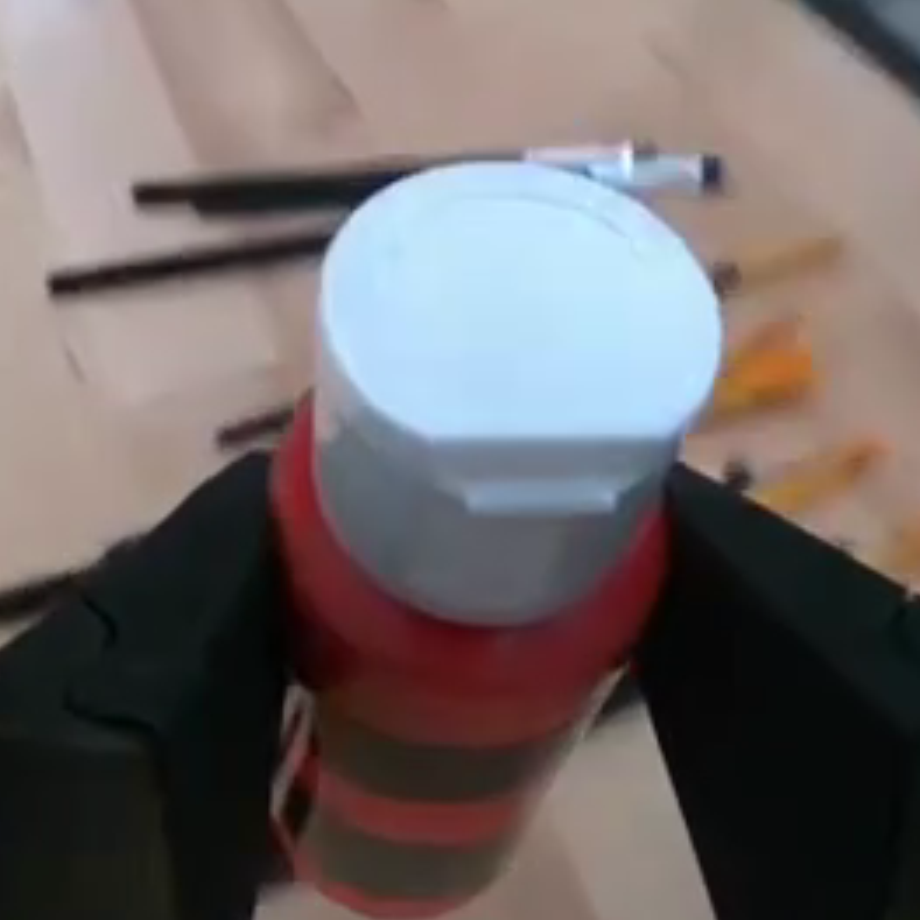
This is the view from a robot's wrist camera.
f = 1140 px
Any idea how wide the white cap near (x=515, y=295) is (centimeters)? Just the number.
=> 2.4
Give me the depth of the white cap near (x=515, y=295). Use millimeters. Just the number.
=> 74
